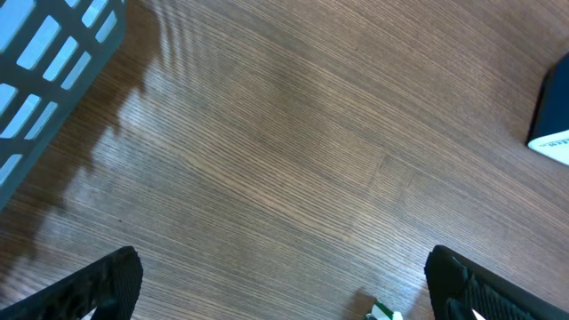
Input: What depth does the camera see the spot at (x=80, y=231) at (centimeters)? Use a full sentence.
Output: Measured from the camera, the spot at (x=80, y=231) is 22.0 centimeters away.
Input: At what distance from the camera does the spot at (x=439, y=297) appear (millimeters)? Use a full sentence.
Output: Measured from the camera, the spot at (x=439, y=297) is 88 millimeters away.
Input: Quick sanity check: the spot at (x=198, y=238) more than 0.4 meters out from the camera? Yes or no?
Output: No
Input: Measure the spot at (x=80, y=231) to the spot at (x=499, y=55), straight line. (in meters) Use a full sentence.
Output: The spot at (x=80, y=231) and the spot at (x=499, y=55) are 0.441 meters apart.
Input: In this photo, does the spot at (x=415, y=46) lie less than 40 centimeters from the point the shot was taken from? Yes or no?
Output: Yes
